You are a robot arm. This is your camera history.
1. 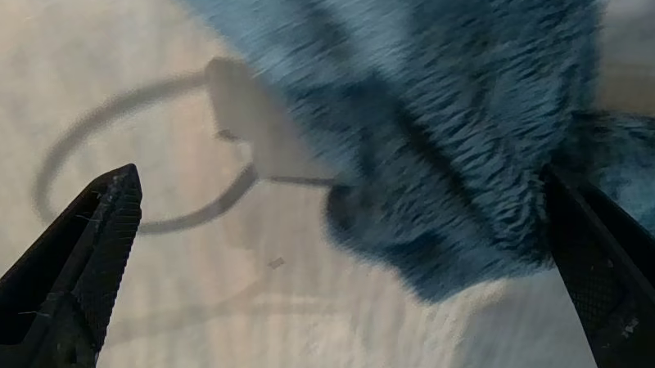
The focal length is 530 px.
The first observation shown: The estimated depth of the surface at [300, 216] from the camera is 19.8 cm.
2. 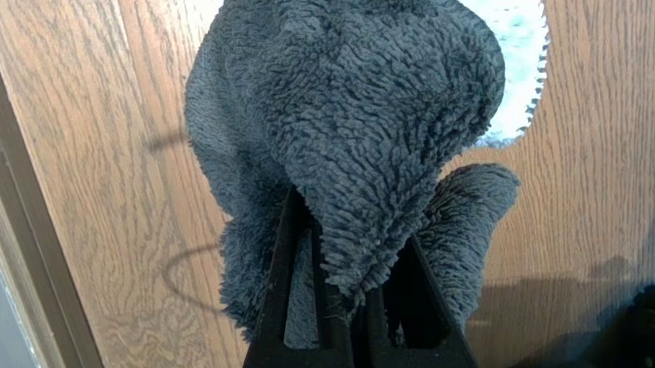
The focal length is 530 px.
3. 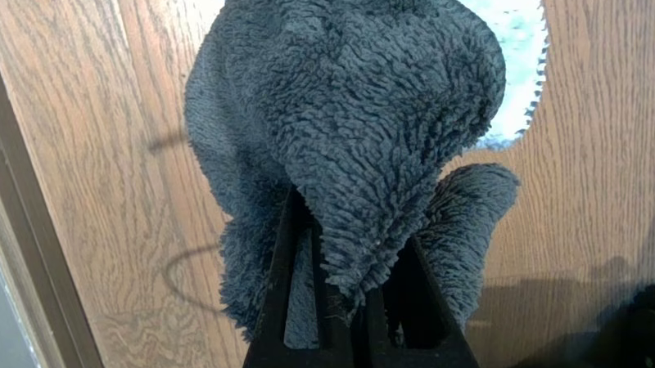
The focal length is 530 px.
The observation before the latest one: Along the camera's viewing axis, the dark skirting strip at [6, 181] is 44.0 cm out.
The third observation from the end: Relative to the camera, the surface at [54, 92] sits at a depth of 18.5 cm.
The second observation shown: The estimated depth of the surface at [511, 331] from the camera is 56.8 cm.
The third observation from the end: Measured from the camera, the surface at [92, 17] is 16.8 cm away.
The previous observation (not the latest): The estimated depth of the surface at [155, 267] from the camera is 52.6 cm.
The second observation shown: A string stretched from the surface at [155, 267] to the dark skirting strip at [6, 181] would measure 15.9 cm.
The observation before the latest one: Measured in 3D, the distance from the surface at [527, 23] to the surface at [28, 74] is 44.5 cm.
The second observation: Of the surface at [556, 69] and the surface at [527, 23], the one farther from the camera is the surface at [556, 69].
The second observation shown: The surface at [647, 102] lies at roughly 48.5 cm from the camera.
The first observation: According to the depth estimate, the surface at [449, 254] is 14.6 cm from the camera.
